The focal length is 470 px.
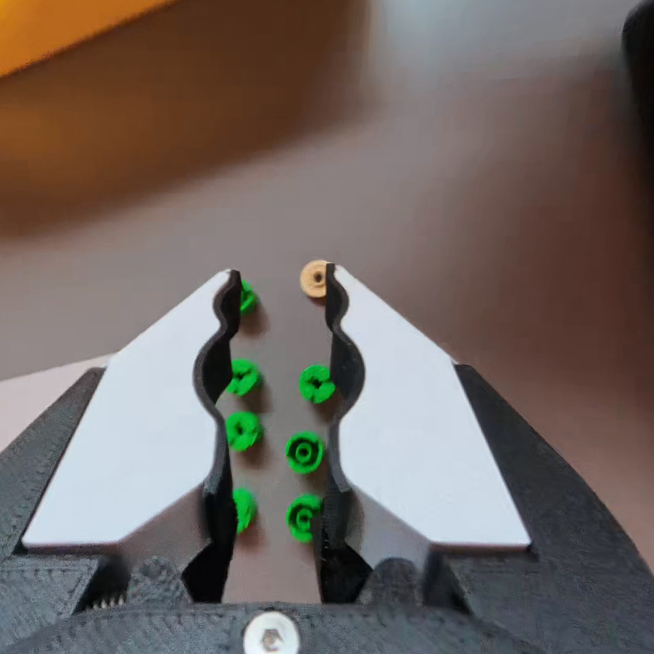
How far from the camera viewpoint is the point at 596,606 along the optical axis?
0.061 meters

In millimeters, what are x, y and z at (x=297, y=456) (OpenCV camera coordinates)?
(-15, 54, 200)

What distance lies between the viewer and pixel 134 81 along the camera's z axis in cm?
24.7

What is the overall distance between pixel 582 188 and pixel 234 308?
0.531 feet

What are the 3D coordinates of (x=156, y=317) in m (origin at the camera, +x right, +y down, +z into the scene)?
(-0.088, -0.005, 0.228)

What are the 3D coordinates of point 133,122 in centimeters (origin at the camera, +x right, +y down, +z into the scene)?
(-10.8, -11.2, 24.4)

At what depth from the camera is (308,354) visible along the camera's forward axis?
8.45 inches

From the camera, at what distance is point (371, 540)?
2.84 inches

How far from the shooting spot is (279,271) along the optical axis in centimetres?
22.2

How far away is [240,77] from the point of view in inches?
9.35

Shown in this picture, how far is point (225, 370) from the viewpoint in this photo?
0.108 m

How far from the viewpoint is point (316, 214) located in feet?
0.729

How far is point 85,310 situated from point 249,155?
0.117 meters

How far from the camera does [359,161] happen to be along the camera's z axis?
22.2 centimetres
